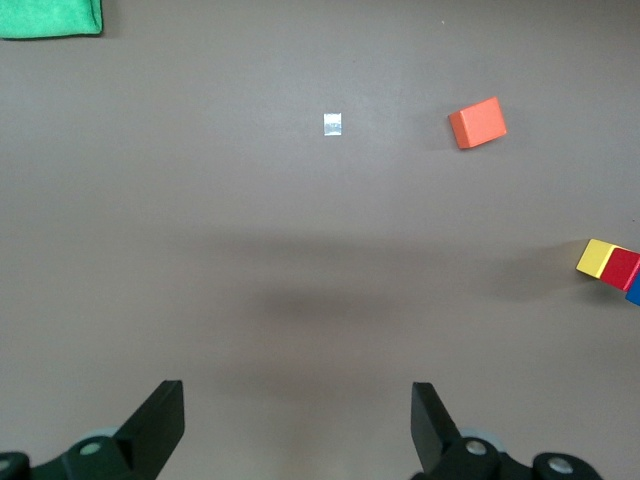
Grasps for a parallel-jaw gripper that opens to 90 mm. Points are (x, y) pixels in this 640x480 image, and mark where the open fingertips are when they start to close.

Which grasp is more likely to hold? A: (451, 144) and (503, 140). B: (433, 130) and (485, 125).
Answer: A

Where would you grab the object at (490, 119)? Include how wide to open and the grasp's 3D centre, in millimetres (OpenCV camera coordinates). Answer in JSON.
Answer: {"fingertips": [[460, 98], [493, 148]], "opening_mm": 81, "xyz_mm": [208, -162, 520]}

